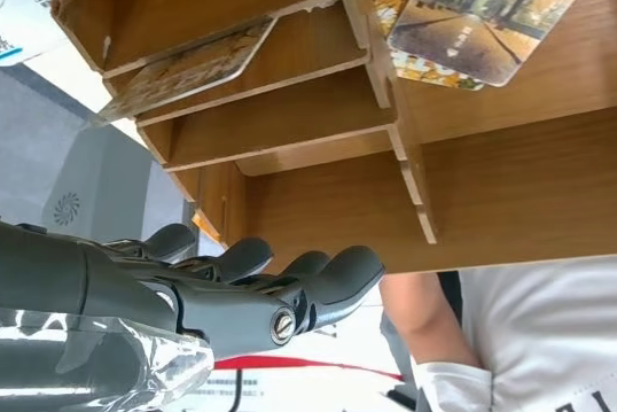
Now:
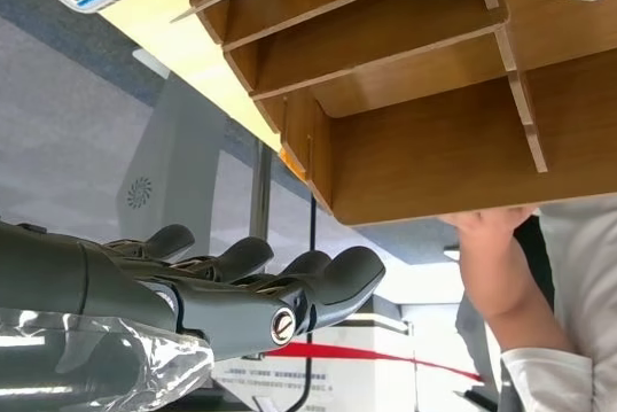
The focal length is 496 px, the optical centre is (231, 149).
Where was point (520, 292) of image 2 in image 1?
[431, 309]
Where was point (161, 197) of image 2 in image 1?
[89, 214]
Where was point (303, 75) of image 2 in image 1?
[215, 152]
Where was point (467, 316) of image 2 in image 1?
[390, 319]
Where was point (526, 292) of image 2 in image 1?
[437, 308]
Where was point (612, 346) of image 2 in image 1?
[509, 360]
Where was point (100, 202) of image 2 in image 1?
[26, 213]
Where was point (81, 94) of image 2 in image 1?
[7, 103]
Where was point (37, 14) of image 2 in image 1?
out of view
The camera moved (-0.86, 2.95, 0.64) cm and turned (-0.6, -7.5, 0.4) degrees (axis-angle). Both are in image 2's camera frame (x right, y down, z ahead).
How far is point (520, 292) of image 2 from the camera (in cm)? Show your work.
Match in image 1: (431, 309)
Lens distortion: small
With the camera's turn undone = (431, 309) rotated by (0.6, 7.5, -0.4) degrees = (512, 312)
Parallax in y = 312 - 292 = 20 px
Pixels from centre = 312 - 149 = 163 px
Depth = (focal length * move down - pixels from centre * move ahead) / parallax = (496 * 2.95 - 163 * 0.64) / 20 = (1463.2 - 104.32) / 20 = 1358.88 / 20 = 67.9 cm
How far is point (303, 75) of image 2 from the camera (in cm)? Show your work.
Match in image 1: (215, 152)
Lens distortion: small
With the camera's turn undone = (215, 152) rotated by (0.6, 7.5, -0.4) degrees = (280, 147)
Parallax in y = 147 - 75 = 72 px
Pixels from centre = 147 - 149 = -2 px
Depth = (focal length * move down - pixels from centre * move ahead) / parallax = (496 * 2.95 - (-2) * 0.64) / 72 = (1463.2 - (-1.28)) / 72 = 1464.48 / 72 = 20.3 cm
